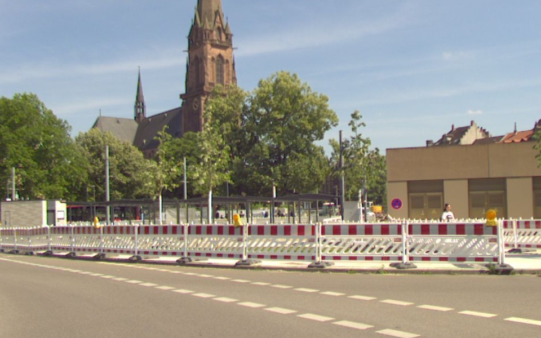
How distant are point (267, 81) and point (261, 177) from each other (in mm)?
12809

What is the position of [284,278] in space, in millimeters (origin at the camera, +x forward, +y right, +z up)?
(11796, 309, -2251)

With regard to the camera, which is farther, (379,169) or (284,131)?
(284,131)

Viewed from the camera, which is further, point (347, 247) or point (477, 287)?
point (347, 247)

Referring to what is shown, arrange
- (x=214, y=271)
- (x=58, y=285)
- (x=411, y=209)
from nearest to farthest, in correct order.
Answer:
1. (x=58, y=285)
2. (x=214, y=271)
3. (x=411, y=209)

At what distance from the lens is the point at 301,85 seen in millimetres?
76697

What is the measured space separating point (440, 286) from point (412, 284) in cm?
55

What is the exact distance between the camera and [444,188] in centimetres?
2890

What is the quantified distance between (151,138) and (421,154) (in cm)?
1376

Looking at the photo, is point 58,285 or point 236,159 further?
point 236,159

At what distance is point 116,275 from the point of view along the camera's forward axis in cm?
1294

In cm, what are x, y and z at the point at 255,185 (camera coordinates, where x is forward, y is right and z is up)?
(7929, -218, -233)

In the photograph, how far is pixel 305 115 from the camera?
79.5m

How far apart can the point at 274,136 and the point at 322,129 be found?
676 centimetres

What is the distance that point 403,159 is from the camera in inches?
1152

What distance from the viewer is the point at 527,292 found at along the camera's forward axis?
9.08 m

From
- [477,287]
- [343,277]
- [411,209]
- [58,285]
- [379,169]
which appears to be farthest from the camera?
[411,209]

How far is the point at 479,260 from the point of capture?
12.9 meters

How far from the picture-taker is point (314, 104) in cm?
7339

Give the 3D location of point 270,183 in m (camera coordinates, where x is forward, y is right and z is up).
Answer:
(74.21, 0.11, -1.92)

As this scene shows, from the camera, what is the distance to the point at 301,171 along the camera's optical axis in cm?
7436

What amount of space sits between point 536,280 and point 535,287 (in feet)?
4.46

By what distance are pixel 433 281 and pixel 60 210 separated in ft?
122
